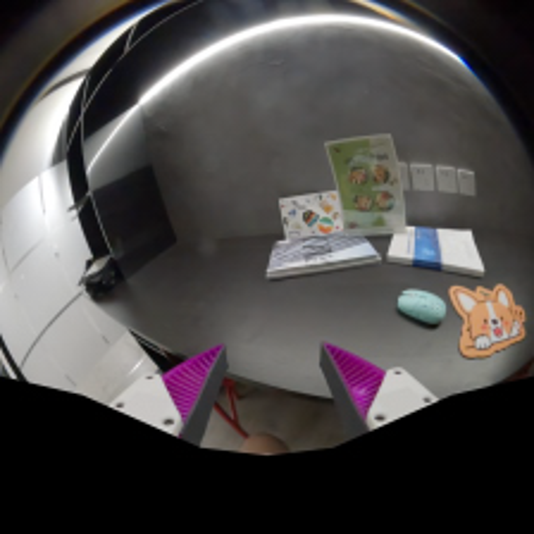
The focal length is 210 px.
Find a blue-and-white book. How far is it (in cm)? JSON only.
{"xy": [437, 249], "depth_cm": 41.7}
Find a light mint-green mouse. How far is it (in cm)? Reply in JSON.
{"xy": [420, 306], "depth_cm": 28.1}
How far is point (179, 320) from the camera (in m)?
0.469
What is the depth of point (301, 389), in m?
0.254
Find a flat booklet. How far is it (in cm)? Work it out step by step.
Pixel: (320, 253)
Edge pixels: (270, 260), (372, 246)
Size in the image = √((372 − 270)² + (260 − 246)²) = 103 px
Physical size ≈ 30.0 cm
Depth = focal length × physical size / size in the image = 210 × 30.0 / 103 = 61.2 cm
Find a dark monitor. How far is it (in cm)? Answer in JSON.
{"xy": [125, 210], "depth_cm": 82.1}
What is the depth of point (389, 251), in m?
0.476
